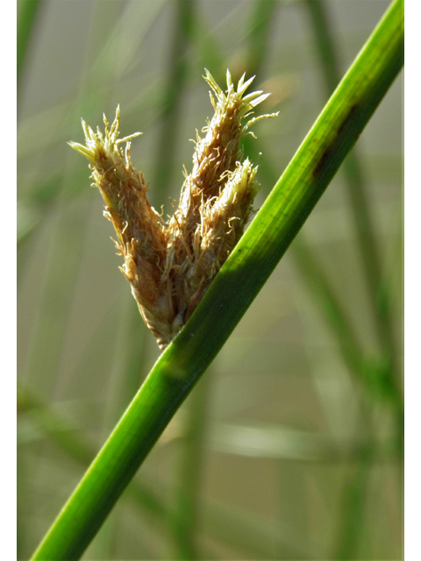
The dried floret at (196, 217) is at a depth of 4.4 centimeters.
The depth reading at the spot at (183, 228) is 4.4 centimeters.
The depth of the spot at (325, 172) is 4.1 centimeters.
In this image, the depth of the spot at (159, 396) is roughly 4.2 centimeters.
